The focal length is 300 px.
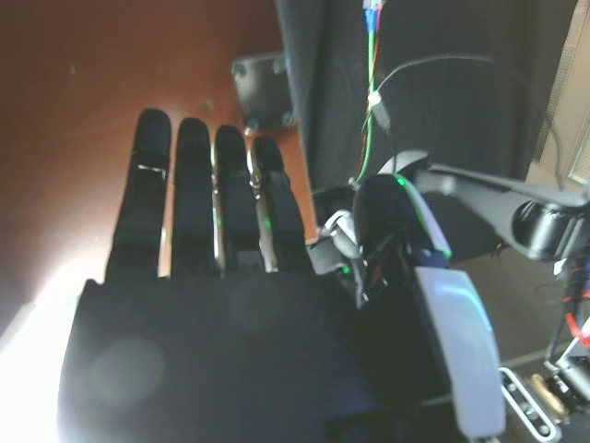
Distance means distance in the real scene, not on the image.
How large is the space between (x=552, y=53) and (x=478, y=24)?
1.134ft

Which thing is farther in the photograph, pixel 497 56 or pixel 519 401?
pixel 497 56

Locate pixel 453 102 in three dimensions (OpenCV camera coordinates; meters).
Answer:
(0.482, -0.417, 0.886)

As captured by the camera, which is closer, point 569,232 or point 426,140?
point 569,232

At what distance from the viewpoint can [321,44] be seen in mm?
688

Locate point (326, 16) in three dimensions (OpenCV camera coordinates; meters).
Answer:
(0.070, -0.513, 0.660)

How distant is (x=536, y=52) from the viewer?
87.9cm

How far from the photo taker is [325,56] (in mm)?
705

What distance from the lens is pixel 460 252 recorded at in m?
1.246

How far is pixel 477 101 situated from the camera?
908 millimetres

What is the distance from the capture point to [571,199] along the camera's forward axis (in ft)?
1.274

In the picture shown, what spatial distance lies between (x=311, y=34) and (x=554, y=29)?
81.7 centimetres

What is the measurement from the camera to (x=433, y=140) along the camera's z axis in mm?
932

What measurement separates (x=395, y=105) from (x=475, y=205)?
46.5 centimetres

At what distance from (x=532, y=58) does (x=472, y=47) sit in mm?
259

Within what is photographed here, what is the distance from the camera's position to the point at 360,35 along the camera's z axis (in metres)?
0.705

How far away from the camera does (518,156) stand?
3.533 feet

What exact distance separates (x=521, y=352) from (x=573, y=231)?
1.721 m

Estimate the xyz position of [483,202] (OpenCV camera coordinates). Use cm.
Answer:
(31.4, -6.0, 48.5)

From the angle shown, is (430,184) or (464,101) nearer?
(430,184)

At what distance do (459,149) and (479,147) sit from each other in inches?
3.60

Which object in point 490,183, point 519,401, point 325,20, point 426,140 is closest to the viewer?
point 519,401

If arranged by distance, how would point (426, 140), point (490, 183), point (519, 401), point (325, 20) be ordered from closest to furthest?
1. point (519, 401)
2. point (490, 183)
3. point (325, 20)
4. point (426, 140)
